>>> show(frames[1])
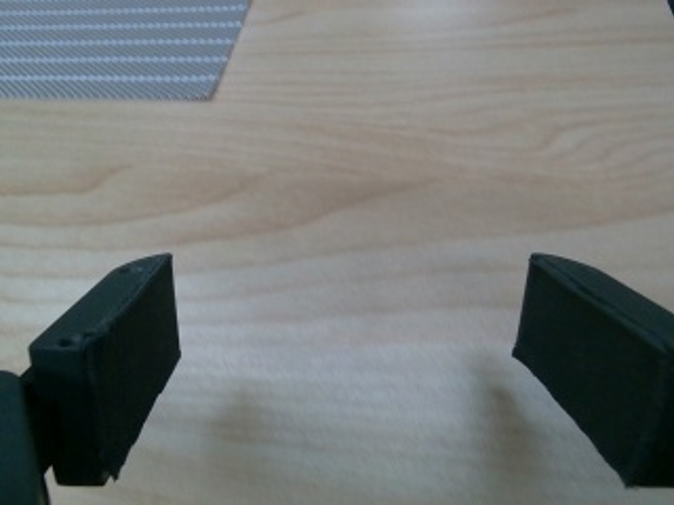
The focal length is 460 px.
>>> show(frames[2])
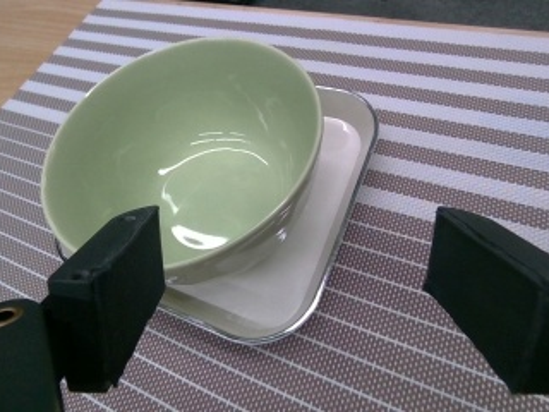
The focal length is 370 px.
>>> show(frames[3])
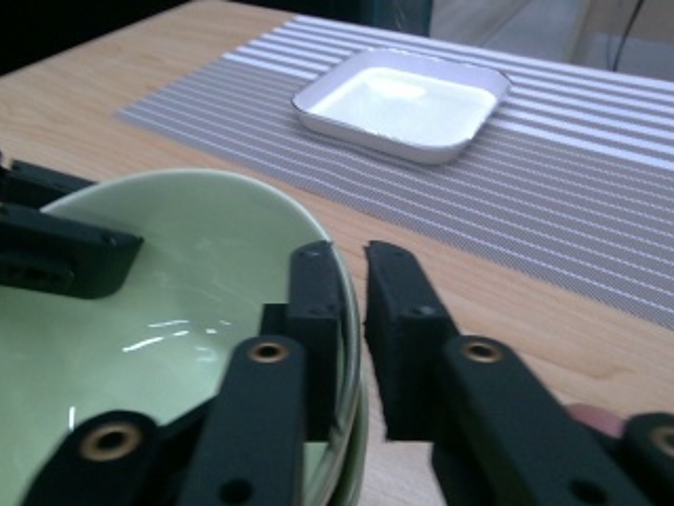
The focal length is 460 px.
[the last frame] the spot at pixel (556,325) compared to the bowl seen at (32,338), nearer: the bowl seen at (32,338)
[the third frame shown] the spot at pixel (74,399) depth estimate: 13.8 cm
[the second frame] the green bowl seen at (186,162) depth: 23.2 cm
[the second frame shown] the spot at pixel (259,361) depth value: 17.0 cm
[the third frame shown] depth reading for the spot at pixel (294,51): 49.8 cm
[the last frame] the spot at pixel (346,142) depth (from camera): 36.1 cm
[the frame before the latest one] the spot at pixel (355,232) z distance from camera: 19.4 cm
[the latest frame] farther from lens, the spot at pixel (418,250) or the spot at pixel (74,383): the spot at pixel (418,250)
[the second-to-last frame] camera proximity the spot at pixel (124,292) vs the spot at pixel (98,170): the spot at pixel (124,292)
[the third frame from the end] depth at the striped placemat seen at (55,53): 20.2 cm
